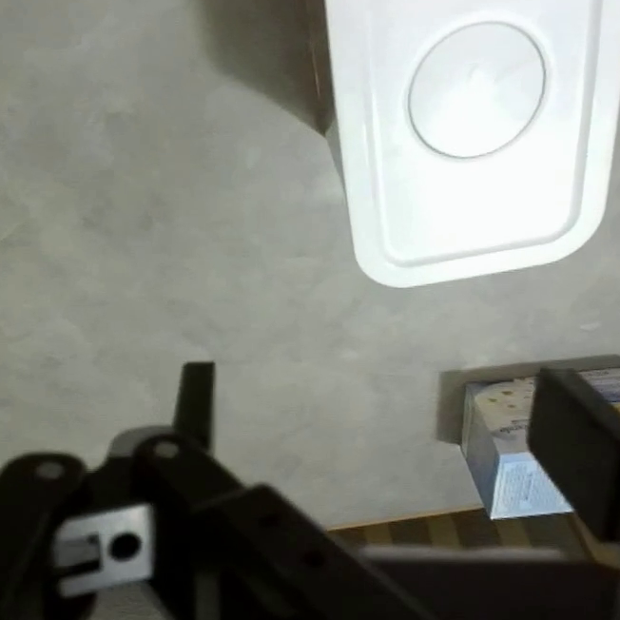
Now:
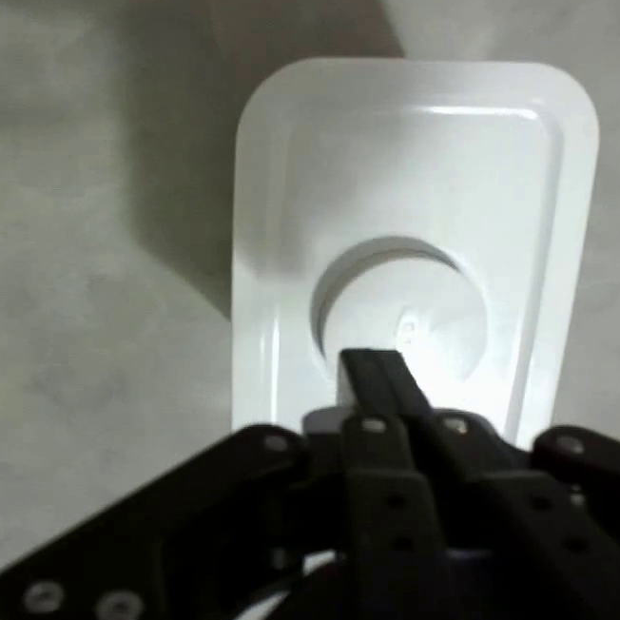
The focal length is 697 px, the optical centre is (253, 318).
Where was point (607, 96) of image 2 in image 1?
out of view
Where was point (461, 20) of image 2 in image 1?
out of view
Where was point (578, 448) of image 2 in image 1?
on the gripper
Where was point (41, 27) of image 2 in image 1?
out of view
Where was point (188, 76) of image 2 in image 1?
out of view
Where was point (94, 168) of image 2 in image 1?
[82, 13]
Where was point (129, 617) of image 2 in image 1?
on the gripper
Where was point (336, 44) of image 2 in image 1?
out of view
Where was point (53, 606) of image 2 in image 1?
on the gripper
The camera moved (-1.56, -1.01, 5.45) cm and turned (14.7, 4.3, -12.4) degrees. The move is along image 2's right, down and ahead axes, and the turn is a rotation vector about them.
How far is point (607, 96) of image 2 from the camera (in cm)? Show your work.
In image 1: out of view, so can't triangulate
Depth: about 35.2 cm
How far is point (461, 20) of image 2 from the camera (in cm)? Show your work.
In image 1: out of view, so can't triangulate
Depth: about 33.9 cm
